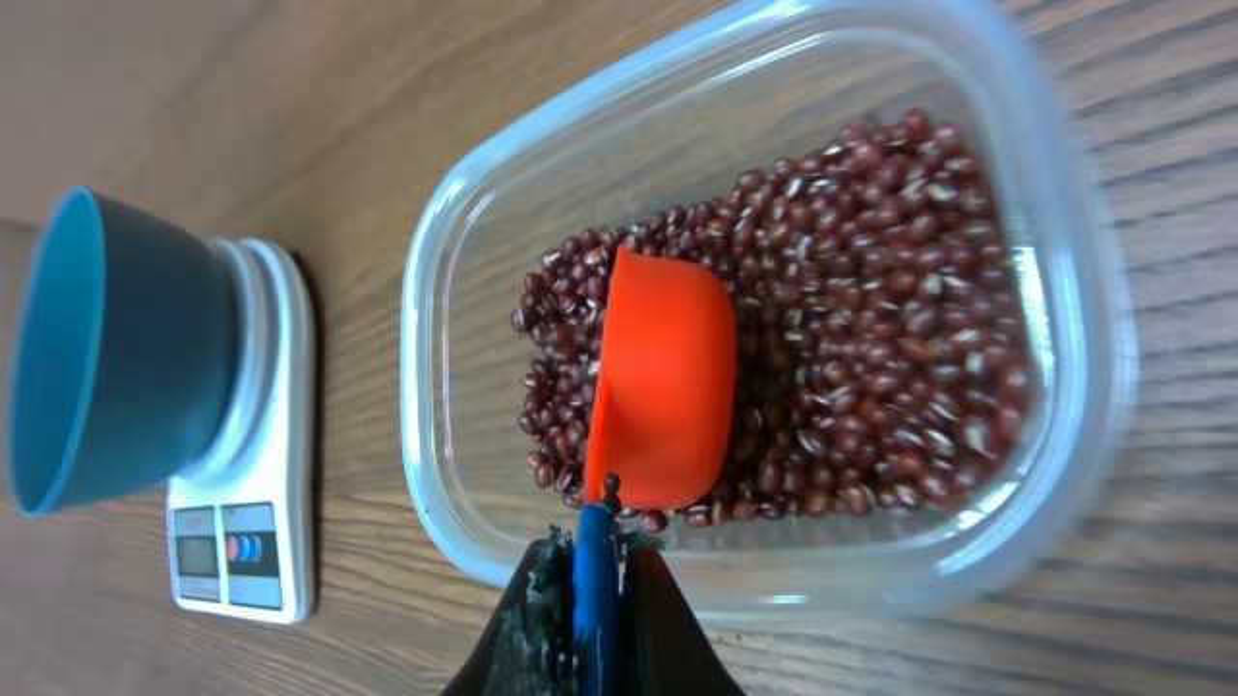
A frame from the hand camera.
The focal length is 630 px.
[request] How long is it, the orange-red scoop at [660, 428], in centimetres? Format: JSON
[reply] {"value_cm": 6.0}
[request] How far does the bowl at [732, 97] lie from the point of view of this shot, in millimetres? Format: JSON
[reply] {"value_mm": 209}
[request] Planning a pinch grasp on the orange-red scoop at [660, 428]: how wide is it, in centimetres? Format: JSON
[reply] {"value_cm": 3.0}
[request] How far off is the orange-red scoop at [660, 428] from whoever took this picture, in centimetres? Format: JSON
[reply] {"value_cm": 13.8}
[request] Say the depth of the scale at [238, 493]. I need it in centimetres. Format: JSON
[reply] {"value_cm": 34.9}
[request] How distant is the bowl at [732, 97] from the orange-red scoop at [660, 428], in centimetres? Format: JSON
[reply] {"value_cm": 12.6}
